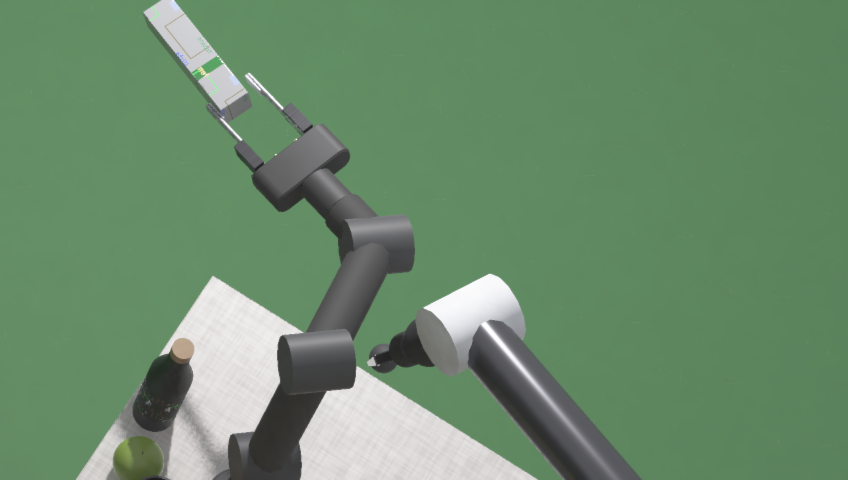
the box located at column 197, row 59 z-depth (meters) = 4.77
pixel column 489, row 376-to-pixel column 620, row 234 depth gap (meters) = 1.77
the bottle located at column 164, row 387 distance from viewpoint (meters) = 4.81
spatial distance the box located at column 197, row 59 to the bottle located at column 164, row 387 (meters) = 0.44
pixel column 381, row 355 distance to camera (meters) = 4.71
